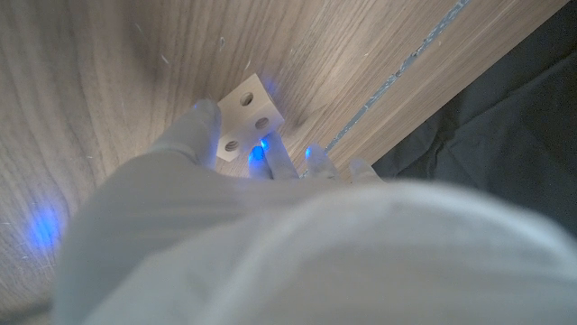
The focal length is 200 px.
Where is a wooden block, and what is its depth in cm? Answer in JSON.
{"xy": [253, 118], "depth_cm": 15.0}
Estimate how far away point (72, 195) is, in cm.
16.6
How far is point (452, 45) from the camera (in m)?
0.253
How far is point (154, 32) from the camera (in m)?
0.107
